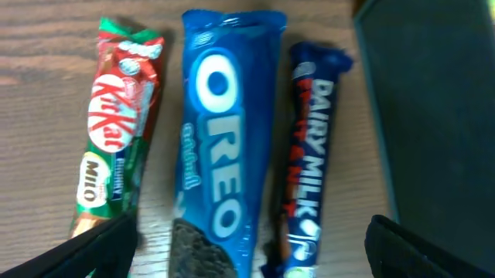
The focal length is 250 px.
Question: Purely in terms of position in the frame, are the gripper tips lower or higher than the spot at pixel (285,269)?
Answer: higher

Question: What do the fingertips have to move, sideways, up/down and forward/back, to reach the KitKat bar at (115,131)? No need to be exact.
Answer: left 69 millimeters; up 18 millimeters; forward 48 millimeters

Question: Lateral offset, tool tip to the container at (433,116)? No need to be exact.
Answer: right 85 millimeters

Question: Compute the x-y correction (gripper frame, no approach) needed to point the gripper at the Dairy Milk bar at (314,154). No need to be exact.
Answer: right 34 millimeters; up 8 millimeters

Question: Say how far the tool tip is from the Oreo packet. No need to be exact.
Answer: 37 millimeters

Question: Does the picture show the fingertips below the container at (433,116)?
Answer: yes

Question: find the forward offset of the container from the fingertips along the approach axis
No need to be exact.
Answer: 36 millimeters

